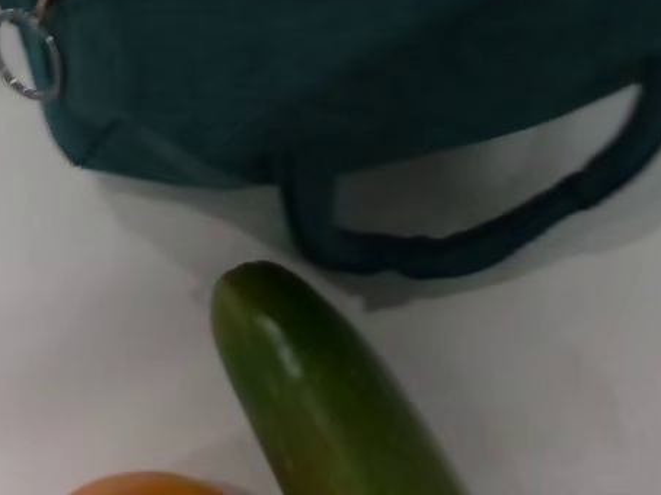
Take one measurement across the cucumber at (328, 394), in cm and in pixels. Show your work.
Real size ≈ 4.4 cm
Edges: (258, 439), (380, 361)
Apparent size = √((380 - 258)² + (439 - 361)²) = 145 px
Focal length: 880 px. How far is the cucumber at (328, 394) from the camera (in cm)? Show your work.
Distance from the camera = focal length · real size / apparent size = 880 · 4.4 / 145 = 26.7 cm
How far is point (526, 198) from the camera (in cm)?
35.0
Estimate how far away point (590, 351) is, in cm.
30.9
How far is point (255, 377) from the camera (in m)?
0.27
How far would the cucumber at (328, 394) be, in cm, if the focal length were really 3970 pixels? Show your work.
Distance from the camera = focal length · real size / apparent size = 3970 · 4.4 / 145 = 120.5 cm
